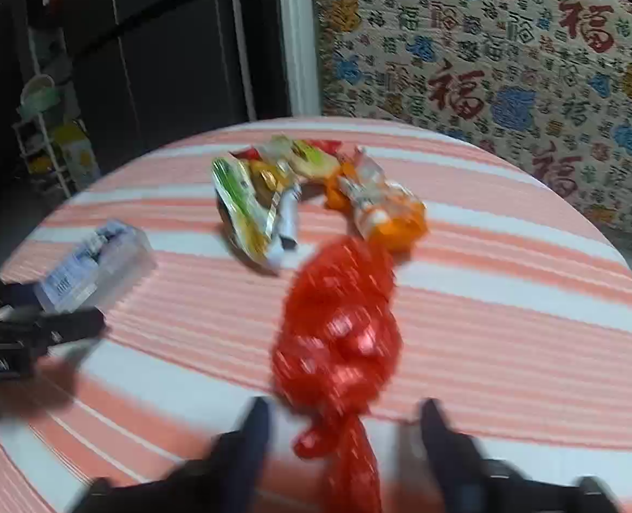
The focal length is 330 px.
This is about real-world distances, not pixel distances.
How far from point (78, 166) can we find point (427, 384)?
1.836m

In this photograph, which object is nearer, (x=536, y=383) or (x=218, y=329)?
(x=536, y=383)

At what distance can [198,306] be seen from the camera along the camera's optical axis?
20.3cm

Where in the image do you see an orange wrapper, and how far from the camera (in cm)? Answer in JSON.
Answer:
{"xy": [388, 206], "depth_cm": 20.7}

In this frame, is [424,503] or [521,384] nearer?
[424,503]

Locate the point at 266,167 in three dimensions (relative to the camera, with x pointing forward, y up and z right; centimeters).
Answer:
(22.3, 6.2, -3.4)

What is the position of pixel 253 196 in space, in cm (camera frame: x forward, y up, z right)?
(21.9, 4.1, -4.2)

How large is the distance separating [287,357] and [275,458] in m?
0.048

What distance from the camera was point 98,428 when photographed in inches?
5.47

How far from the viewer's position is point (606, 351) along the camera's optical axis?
0.143m

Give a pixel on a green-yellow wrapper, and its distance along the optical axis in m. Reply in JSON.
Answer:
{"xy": [252, 212], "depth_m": 0.216}

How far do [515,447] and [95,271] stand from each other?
0.267m

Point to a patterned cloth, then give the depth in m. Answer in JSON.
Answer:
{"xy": [540, 76], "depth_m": 0.472}

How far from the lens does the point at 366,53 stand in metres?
0.617

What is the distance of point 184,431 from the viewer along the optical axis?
138 millimetres

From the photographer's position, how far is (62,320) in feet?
0.488

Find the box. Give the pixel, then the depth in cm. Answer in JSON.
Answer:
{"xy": [95, 266], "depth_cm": 19.2}

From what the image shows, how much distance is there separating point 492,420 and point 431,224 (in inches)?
6.30

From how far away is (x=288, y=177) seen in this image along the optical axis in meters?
0.220

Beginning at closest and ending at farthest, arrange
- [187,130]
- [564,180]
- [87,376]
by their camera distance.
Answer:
1. [87,376]
2. [564,180]
3. [187,130]

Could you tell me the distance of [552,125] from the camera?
0.522 m

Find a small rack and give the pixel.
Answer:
[52,147]

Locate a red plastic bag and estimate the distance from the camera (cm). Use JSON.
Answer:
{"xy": [339, 336], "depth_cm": 13.3}
